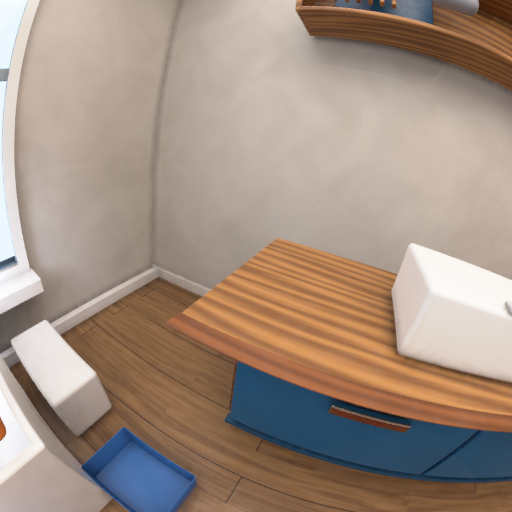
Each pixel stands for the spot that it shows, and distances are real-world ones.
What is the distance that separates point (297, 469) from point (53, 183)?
1813mm

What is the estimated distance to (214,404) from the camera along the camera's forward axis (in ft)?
3.416

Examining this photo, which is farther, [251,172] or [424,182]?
[251,172]

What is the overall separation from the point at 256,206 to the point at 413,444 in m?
1.391

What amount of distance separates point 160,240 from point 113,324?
0.758 m

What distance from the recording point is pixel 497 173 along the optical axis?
2.623 ft

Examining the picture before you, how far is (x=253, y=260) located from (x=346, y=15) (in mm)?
1120

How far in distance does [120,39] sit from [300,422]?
212.2 centimetres

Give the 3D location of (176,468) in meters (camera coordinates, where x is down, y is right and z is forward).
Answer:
(0.787, -0.295, 0.657)

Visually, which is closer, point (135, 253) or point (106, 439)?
point (106, 439)

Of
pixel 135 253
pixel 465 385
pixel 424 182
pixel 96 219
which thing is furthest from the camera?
pixel 135 253

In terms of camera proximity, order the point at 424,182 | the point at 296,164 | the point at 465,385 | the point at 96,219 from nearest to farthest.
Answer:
the point at 465,385 → the point at 424,182 → the point at 296,164 → the point at 96,219

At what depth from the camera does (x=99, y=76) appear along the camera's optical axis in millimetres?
969

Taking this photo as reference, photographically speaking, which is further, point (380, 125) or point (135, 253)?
point (135, 253)

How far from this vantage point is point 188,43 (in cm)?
122.2

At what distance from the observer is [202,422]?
0.938 m

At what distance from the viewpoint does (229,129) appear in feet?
4.408

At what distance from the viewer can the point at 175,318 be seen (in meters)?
0.494

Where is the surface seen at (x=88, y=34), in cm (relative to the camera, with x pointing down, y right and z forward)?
(-121.1, -91.6, 75.2)

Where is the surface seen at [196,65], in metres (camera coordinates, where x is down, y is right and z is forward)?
(-1.240, -0.387, 1.266)

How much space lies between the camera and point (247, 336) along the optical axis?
483 millimetres

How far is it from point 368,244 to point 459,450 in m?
1.086

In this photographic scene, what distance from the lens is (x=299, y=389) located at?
65.8cm
